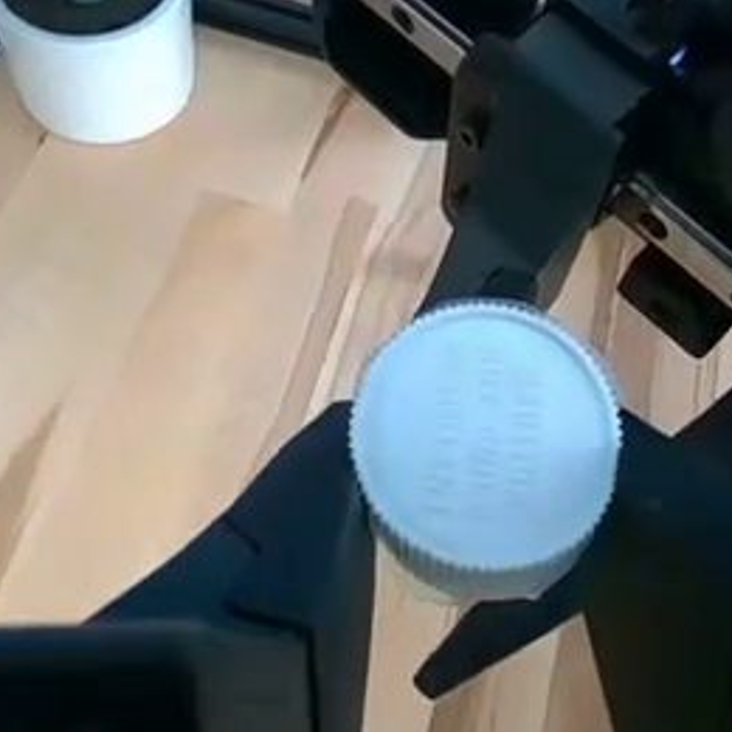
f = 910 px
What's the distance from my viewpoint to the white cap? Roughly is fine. 9 cm
